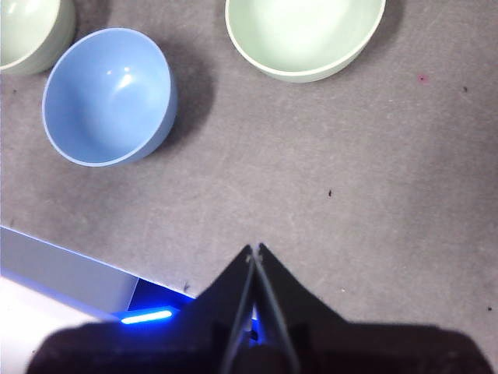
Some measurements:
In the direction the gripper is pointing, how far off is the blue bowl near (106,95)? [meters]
Along the tool axis, the blue bowl near (106,95) sits beyond the tool tip by 0.285 meters.

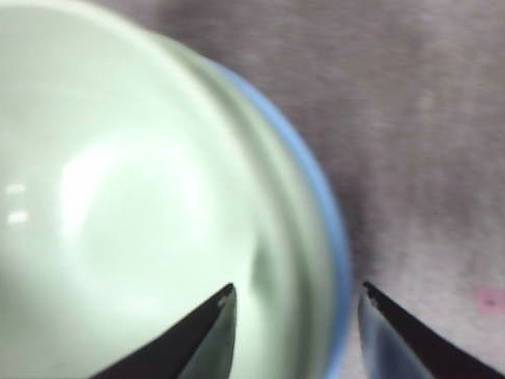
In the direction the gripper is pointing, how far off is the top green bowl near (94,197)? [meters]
Along the tool axis, the top green bowl near (94,197) sits beyond the tool tip by 0.053 meters.

